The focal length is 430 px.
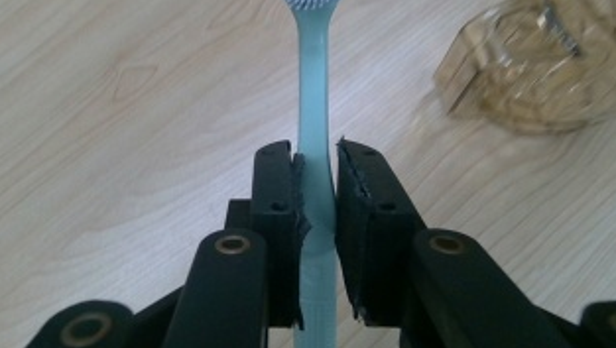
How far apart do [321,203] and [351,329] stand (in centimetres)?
13.5

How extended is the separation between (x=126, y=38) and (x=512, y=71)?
0.207 meters

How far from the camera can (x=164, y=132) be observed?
0.773 feet

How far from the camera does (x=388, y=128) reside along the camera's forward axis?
0.241 meters

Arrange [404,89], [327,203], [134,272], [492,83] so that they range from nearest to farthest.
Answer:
[327,203], [492,83], [134,272], [404,89]

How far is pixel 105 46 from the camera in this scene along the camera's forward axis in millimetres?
244

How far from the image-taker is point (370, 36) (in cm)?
25.1

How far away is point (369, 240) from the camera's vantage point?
0.080 metres

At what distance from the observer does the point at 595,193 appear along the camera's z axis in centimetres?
24.0

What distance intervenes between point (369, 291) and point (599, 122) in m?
0.225

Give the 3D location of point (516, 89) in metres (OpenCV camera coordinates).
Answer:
(0.092, -0.038, 0.195)

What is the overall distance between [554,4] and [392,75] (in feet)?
0.319

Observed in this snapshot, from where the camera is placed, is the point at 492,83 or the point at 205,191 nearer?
the point at 492,83

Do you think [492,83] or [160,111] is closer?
[492,83]

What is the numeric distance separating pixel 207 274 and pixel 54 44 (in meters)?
0.245

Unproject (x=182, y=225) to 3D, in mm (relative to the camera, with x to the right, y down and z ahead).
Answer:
(-68, 28, 227)

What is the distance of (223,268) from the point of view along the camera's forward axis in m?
0.066

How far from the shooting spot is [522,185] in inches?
9.39

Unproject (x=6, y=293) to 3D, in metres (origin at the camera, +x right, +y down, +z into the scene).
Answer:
(-0.161, 0.064, 0.217)

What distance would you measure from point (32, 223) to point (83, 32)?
0.116 meters

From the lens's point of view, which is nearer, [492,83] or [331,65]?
[492,83]

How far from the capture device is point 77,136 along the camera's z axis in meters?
0.234

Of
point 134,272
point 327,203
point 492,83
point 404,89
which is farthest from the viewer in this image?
point 404,89
